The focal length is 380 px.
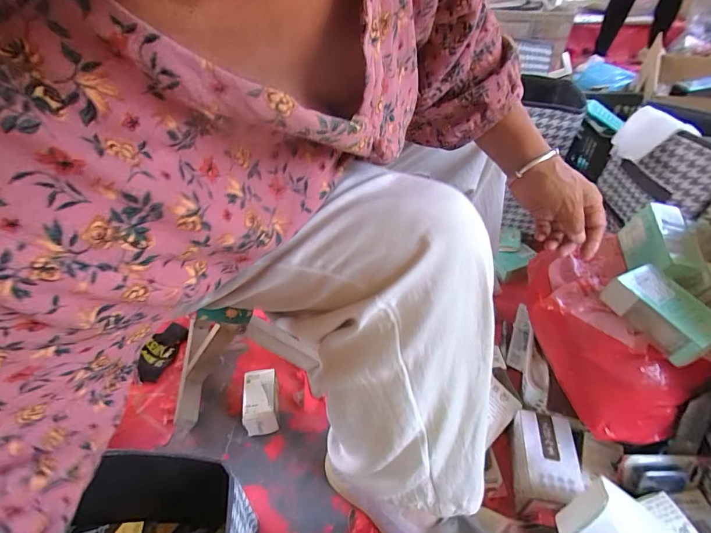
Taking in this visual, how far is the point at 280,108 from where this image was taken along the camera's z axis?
0.163m

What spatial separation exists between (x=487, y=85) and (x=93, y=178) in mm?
354

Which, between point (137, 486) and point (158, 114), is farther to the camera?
point (137, 486)

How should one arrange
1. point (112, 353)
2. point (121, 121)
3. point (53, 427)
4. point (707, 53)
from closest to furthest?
point (121, 121) < point (112, 353) < point (53, 427) < point (707, 53)

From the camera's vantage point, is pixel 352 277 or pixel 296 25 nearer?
pixel 296 25

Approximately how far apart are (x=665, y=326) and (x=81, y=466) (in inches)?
21.95

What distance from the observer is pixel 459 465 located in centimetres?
36.2

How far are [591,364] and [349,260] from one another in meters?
0.396

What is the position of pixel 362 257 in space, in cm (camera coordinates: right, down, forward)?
(0.4, -0.6, 23.7)

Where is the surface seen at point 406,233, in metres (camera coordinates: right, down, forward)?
(0.030, -0.020, 0.226)

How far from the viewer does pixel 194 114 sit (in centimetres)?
16.6

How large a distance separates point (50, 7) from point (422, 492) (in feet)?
1.491

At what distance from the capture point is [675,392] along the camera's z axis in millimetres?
454

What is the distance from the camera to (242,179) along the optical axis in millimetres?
214

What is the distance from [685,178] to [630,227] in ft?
0.504

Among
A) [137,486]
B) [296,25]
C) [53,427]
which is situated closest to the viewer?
[296,25]

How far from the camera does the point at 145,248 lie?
0.568 feet

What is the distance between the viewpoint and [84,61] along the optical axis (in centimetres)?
13.3

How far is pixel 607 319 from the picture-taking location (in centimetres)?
46.5

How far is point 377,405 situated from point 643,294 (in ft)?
1.186

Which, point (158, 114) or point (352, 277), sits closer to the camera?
point (158, 114)

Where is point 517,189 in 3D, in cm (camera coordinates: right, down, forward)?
(18.2, -8.7, 42.7)

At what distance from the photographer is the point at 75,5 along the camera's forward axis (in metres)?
0.117
